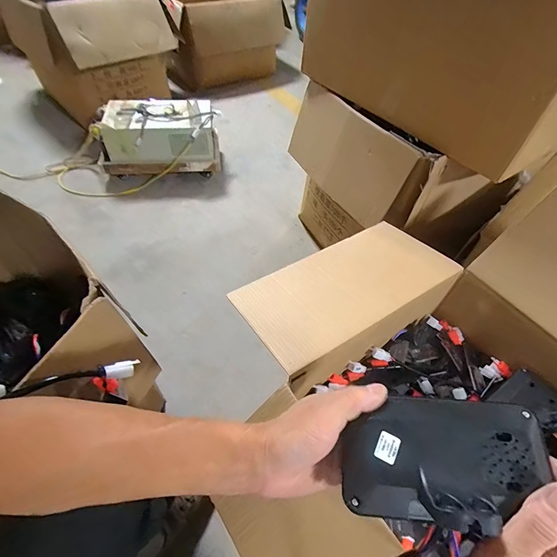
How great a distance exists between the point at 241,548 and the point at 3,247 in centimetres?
75.4

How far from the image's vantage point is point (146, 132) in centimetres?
130.5

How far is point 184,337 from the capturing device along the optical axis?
3.263ft

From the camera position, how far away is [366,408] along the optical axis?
283mm

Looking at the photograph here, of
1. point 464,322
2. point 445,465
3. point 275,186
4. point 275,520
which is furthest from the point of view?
point 275,186

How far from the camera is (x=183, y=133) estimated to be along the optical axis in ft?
4.30

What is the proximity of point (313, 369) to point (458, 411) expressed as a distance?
0.844 ft

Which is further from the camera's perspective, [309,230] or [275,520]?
[309,230]

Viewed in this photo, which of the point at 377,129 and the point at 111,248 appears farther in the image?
the point at 111,248

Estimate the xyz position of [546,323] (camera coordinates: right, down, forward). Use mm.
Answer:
(490, 83, 624)

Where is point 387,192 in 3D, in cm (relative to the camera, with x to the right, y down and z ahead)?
(25.4, -20.1, 79.7)

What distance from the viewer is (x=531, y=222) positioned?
61.6cm

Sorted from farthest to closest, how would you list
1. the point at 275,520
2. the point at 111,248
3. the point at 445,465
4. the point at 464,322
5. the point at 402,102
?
the point at 111,248
the point at 402,102
the point at 464,322
the point at 275,520
the point at 445,465

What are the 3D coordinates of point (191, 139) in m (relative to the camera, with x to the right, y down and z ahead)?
(-0.331, -0.527, 1.292)

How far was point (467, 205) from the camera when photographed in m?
0.82

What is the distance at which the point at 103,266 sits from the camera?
117.9cm

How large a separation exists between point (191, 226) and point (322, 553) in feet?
3.80

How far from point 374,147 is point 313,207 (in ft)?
1.28

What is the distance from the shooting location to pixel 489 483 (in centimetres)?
25.3

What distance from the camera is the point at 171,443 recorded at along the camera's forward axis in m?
0.28

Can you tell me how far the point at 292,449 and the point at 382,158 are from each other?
691 mm

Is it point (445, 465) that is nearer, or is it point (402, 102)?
point (445, 465)

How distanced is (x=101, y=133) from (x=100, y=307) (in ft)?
3.75
